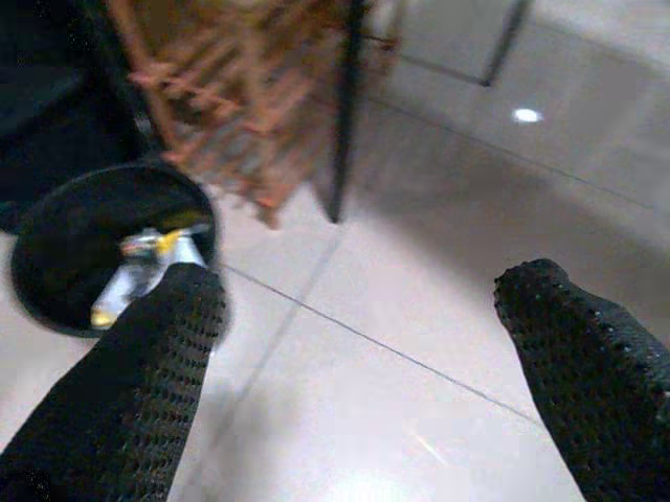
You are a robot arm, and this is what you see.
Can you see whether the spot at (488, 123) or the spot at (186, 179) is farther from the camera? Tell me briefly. That would be the spot at (488, 123).
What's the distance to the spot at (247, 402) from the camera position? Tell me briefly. Roughly 26.2 inches from the viewpoint.
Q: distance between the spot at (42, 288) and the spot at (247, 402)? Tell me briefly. I get 13.0 inches.
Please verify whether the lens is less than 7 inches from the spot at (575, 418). yes
